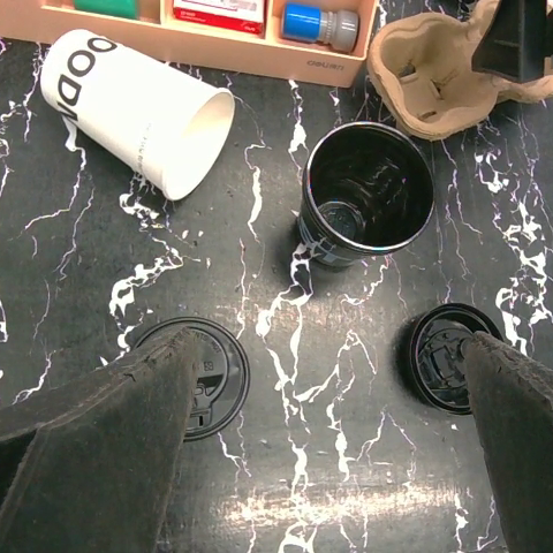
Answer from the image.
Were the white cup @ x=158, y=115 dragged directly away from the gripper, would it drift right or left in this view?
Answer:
Left.
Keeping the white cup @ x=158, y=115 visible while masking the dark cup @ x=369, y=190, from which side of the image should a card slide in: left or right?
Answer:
Right.
